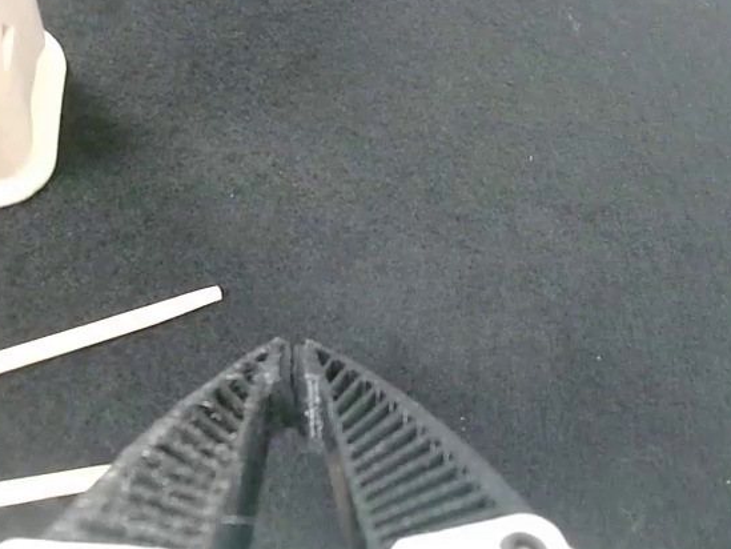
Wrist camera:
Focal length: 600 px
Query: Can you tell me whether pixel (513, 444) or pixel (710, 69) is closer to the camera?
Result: pixel (513, 444)
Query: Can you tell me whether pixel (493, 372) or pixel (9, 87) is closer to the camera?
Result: pixel (9, 87)
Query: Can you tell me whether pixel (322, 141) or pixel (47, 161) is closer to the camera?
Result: pixel (47, 161)
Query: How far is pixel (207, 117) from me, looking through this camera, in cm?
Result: 20.8
